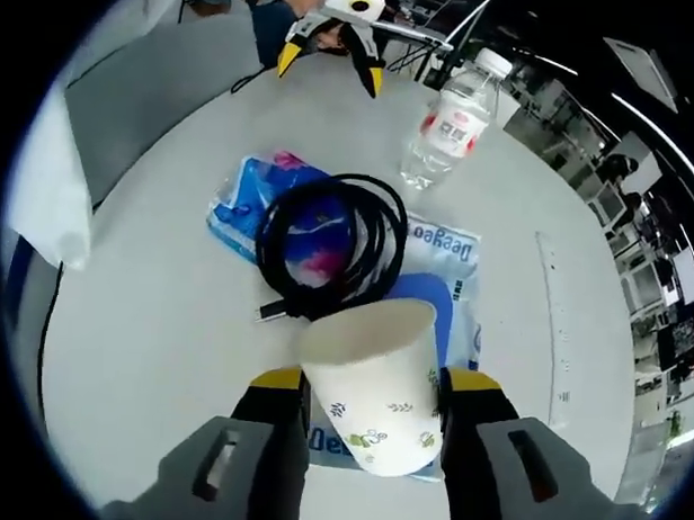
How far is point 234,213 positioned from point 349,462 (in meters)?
0.190

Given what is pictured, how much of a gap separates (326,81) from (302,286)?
0.417 metres

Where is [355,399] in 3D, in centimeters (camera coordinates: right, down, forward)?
(0.2, 4.7, 7.1)

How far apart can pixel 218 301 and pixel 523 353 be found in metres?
0.284

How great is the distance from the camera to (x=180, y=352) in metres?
0.126

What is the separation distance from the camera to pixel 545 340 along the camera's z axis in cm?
19.7

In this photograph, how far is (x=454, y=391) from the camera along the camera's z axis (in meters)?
0.076

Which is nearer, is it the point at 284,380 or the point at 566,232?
the point at 284,380

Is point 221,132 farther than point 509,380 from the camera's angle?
Yes

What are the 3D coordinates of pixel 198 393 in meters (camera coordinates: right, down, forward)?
(-0.102, 0.087, 0.117)

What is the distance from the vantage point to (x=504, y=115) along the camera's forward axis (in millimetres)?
1343

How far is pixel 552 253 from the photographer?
280 millimetres

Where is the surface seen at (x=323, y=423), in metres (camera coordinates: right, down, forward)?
(-0.016, 0.097, 0.116)

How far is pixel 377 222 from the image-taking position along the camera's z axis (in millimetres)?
157

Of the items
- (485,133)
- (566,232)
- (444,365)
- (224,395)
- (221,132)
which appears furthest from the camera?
(485,133)

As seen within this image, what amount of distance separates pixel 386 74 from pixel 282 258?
59.2cm

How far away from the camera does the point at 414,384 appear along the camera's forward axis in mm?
72

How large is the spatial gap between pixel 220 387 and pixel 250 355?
0.108 feet

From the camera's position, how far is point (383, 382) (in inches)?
2.69

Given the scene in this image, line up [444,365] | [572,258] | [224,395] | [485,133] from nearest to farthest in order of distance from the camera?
[224,395] → [444,365] → [572,258] → [485,133]

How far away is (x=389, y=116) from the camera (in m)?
0.332

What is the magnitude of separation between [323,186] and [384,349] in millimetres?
141

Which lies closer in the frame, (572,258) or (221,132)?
(221,132)
